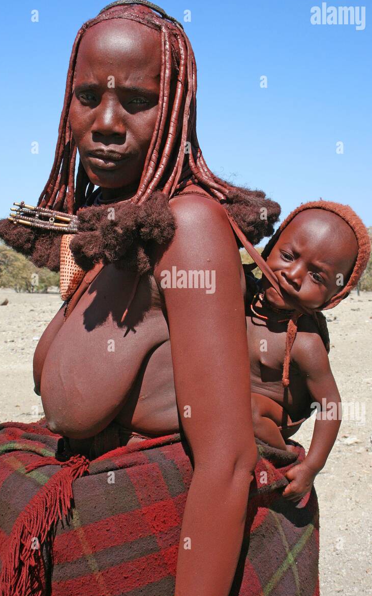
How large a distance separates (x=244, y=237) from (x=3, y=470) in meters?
0.96

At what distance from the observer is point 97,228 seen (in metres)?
1.40

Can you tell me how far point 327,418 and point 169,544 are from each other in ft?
2.65

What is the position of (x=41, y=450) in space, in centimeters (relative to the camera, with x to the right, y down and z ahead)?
(-43, 45, 179)

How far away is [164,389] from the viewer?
155cm

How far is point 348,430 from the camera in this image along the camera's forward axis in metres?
6.26

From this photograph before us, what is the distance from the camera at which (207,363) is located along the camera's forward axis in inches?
53.1

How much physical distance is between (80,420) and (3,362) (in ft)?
26.0

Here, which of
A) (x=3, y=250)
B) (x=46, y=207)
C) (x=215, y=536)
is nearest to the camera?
(x=215, y=536)

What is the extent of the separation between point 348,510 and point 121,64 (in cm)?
418

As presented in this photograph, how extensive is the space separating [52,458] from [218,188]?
34.9 inches

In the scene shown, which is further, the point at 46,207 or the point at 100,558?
the point at 46,207

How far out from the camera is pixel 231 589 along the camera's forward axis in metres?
1.51

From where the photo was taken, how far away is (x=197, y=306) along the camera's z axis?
4.45 ft

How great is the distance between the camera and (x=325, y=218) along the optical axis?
211 centimetres

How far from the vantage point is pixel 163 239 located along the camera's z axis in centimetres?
137

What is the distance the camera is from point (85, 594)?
58.9 inches

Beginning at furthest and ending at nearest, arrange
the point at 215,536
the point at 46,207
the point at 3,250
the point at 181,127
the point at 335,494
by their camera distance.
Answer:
the point at 3,250
the point at 335,494
the point at 46,207
the point at 181,127
the point at 215,536

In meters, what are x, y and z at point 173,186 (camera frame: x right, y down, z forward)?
(-0.03, -0.28, 1.53)

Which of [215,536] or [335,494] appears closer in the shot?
[215,536]

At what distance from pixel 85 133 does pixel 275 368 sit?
1.03 m

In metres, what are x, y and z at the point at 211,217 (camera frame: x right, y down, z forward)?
(0.06, -0.19, 1.41)

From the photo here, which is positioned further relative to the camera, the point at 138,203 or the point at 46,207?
the point at 46,207
